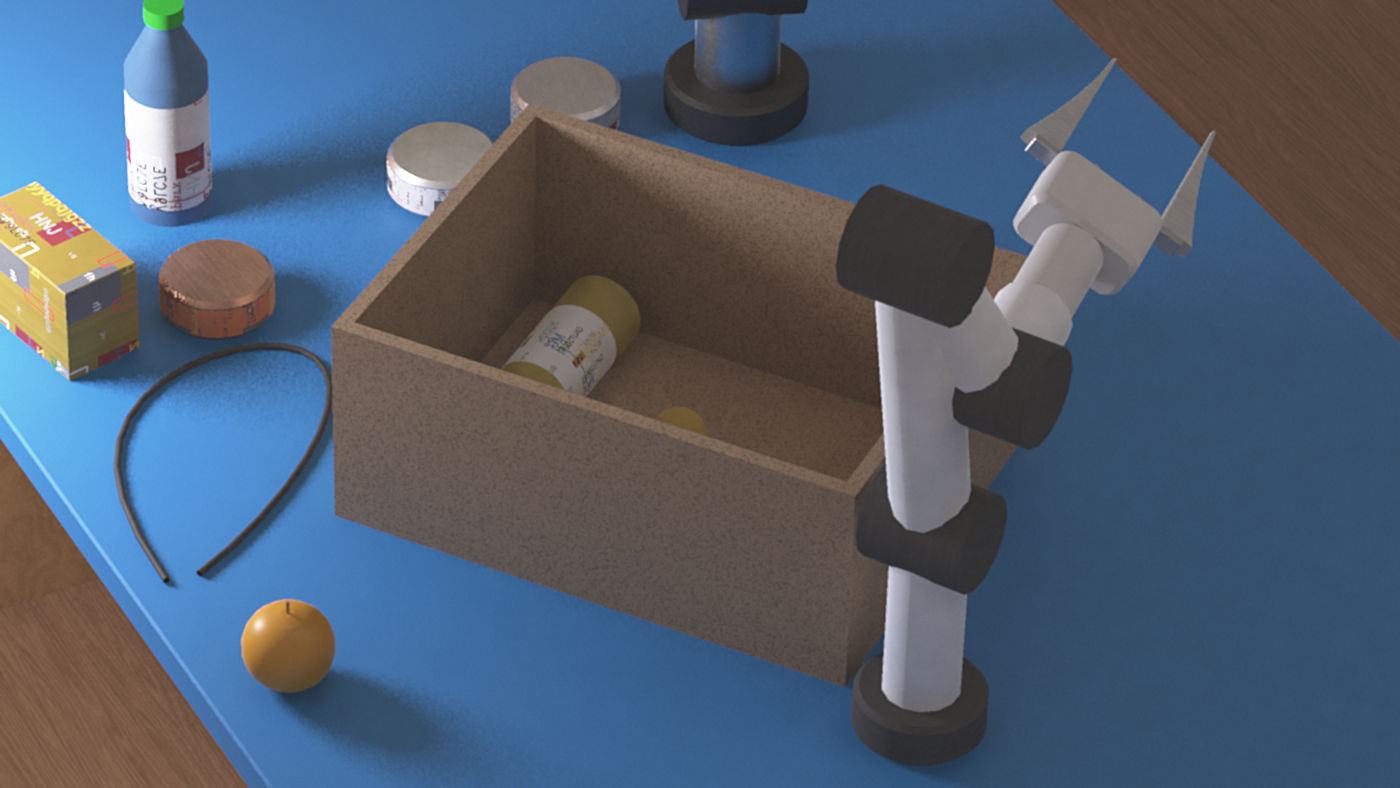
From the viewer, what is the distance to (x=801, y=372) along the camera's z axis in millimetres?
4339

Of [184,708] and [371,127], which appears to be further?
[184,708]

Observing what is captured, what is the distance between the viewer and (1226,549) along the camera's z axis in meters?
4.213

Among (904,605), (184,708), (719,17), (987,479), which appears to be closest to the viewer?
(904,605)

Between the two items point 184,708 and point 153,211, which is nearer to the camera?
point 153,211

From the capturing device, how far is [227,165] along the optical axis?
178.89 inches

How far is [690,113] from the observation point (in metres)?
4.572

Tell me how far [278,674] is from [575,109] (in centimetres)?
68.7

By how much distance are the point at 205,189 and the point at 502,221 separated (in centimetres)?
28.4

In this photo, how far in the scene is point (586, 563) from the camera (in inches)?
162.65

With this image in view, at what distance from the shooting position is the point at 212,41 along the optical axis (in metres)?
4.673

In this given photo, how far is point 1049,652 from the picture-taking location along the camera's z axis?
412.0 cm

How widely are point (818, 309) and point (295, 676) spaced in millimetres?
513

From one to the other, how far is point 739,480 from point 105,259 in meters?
0.567

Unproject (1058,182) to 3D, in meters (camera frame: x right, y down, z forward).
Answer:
(0.238, -0.140, 3.941)

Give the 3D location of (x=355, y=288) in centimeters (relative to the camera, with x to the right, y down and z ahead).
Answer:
(-25.7, -7.9, 442.6)

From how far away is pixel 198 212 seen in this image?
448.4cm
